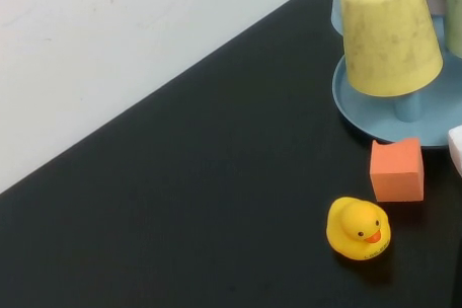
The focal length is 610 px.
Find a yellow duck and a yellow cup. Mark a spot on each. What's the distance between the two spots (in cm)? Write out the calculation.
Yellow duck: pixel (358, 223), depth ≈ 45.7 cm
Yellow cup: pixel (393, 58), depth ≈ 48.9 cm
Gap in the image plane ≈ 13.0 cm
Depth gap = 48.9 - 45.7 = 3.2 cm
Straight-line distance = sqrt(gap in the image plane^2 + depth gap^2) = sqrt(13.0^2 + 3.2^2) = 13.4 cm
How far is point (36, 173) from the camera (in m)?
0.65
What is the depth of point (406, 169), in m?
0.49
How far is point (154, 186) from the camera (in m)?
0.59
